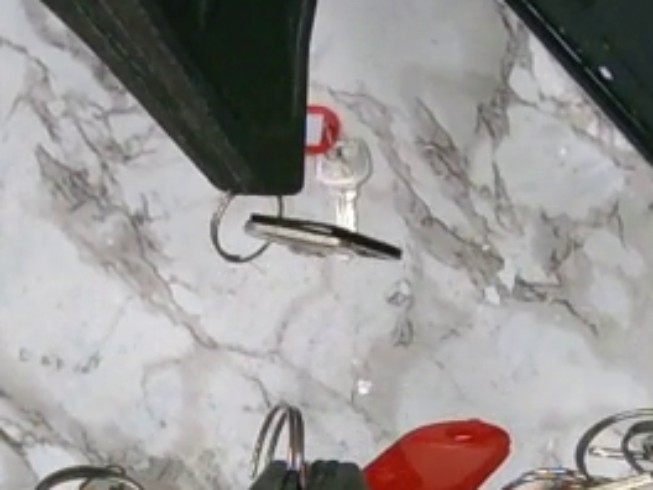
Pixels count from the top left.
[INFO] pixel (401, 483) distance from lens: 17 cm
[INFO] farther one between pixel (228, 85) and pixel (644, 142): pixel (644, 142)
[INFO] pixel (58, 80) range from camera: 48 cm
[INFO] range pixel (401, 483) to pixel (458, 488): 1 cm
